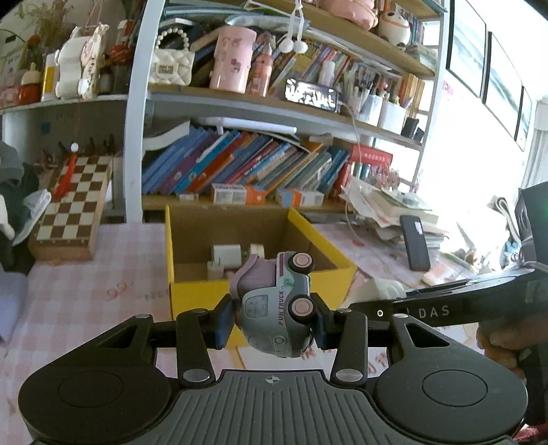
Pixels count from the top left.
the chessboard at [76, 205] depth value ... 42.0 cm.
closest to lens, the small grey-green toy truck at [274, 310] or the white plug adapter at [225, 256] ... The small grey-green toy truck.
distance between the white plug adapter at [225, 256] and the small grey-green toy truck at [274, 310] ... 35.9 cm.
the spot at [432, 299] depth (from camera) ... 12.7 cm.
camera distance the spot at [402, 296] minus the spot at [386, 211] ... -50.1 cm.
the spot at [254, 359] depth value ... 30.5 cm.
